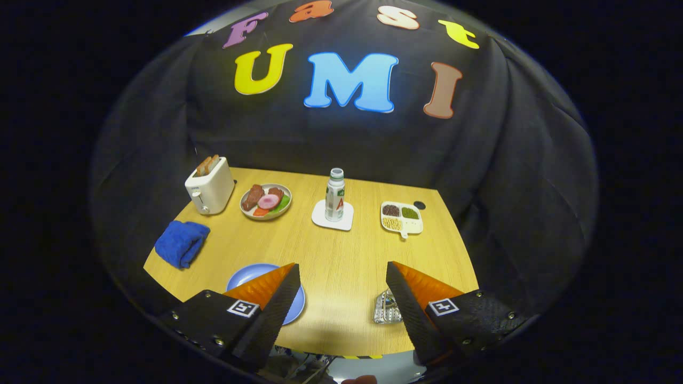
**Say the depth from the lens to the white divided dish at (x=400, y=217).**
0.571 meters, roughly.

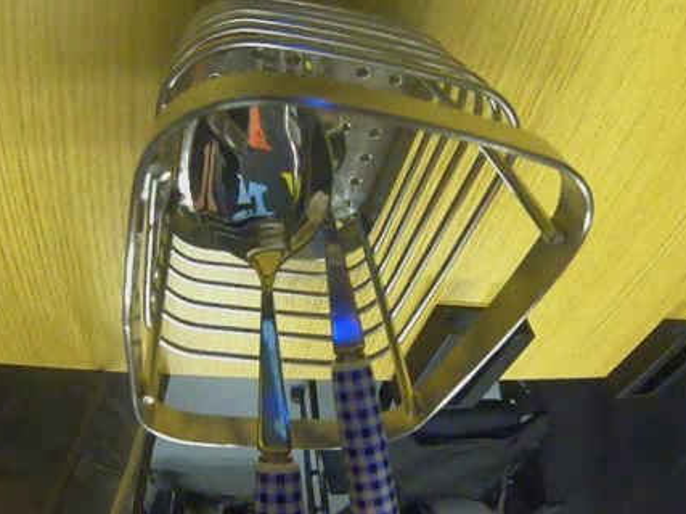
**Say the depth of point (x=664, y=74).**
0.176 meters, roughly.

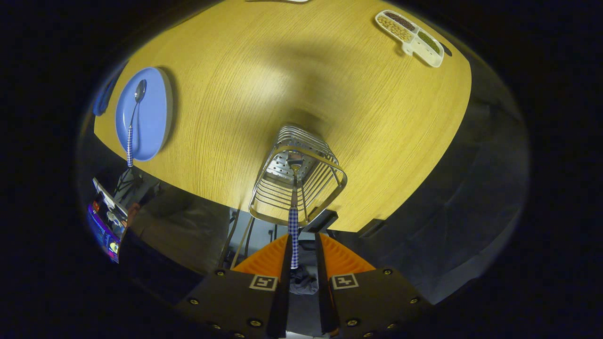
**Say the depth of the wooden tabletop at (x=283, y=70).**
0.157 meters, roughly.

